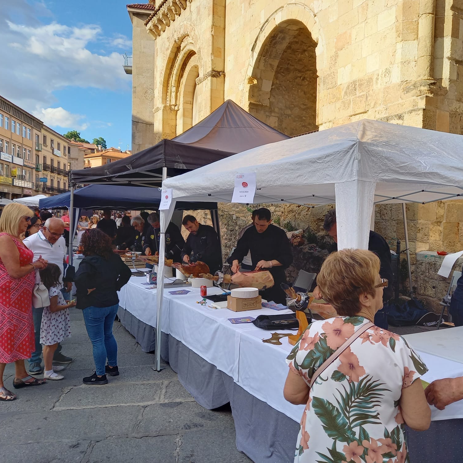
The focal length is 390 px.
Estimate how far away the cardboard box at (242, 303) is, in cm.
340.8
